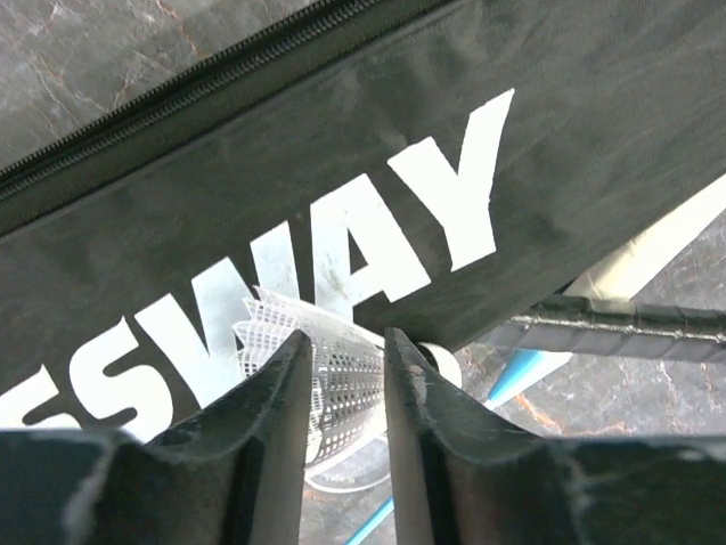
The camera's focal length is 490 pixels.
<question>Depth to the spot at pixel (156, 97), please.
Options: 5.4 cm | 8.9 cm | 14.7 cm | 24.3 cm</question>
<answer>14.7 cm</answer>
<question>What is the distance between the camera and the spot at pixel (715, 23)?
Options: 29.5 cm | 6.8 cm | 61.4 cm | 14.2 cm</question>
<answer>14.2 cm</answer>
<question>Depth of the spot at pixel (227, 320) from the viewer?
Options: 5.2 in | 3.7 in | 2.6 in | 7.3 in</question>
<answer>7.3 in</answer>
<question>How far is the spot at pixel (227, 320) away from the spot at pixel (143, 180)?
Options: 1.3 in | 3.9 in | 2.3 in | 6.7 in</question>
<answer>2.3 in</answer>
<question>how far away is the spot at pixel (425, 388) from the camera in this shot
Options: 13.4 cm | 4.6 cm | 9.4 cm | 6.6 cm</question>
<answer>9.4 cm</answer>
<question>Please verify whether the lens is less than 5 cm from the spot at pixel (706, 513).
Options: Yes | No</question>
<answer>Yes</answer>
